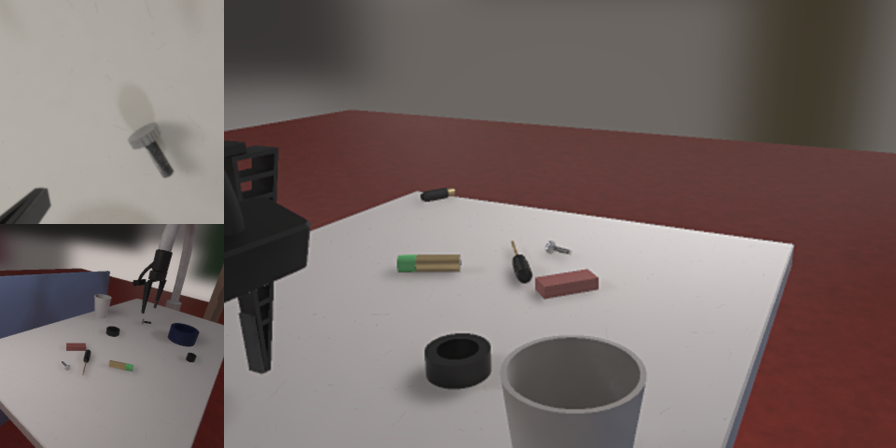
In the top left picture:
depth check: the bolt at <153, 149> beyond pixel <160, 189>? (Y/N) N
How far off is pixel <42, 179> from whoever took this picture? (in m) 0.187 metres
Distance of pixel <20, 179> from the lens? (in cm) 19.1 centimetres
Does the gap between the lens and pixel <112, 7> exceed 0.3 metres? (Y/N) N
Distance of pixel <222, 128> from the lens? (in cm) 14.5 centimetres
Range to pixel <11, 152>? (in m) 0.186 metres
